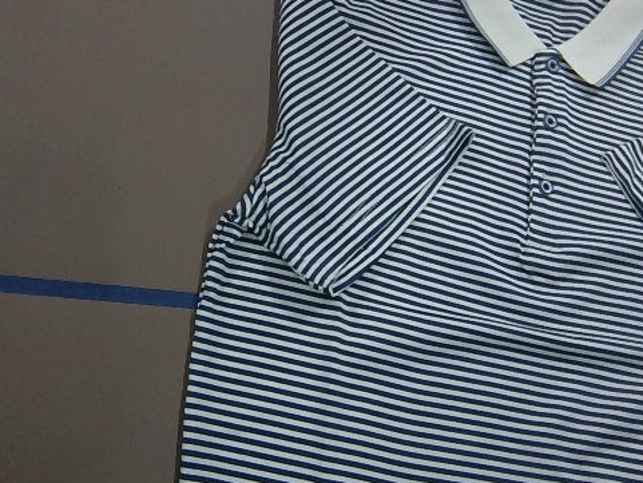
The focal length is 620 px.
Q1. So how far away from us is the spot at pixel (48, 327) in this picture?
A1. 35cm

Q2. Which has the larger depth value, the spot at pixel (354, 111) or the spot at pixel (94, 291)?
A2. The spot at pixel (354, 111)

Q3. Range to the spot at pixel (642, 480)?
A3. 41cm

Q4. Quick one: depth of the spot at pixel (353, 31)?
A4. 45cm

Q5. The spot at pixel (551, 363) — depth?
A5. 41cm

Q6. Distance of the spot at pixel (623, 151) from the lens?
A6. 47cm

